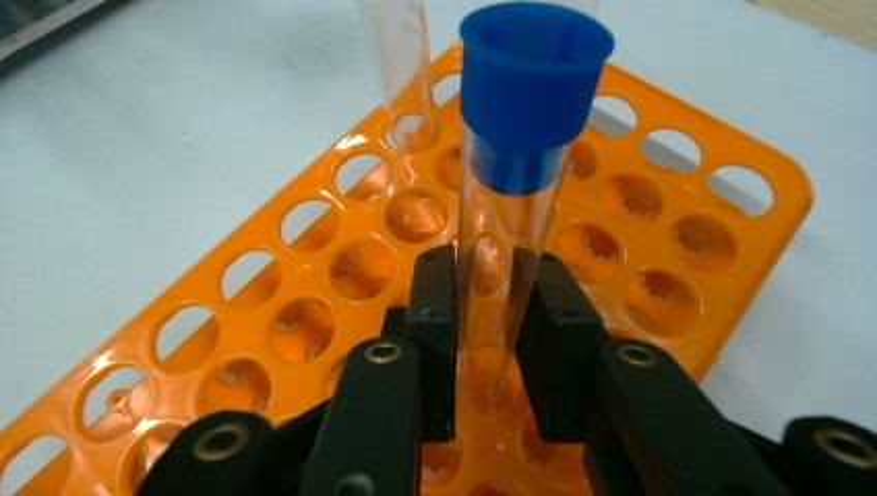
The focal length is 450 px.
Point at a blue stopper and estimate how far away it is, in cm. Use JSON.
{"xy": [536, 46], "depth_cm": 4.9}
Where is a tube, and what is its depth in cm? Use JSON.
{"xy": [398, 52], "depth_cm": 10.9}
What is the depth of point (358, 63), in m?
0.226
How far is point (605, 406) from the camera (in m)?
0.069
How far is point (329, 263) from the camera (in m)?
0.127
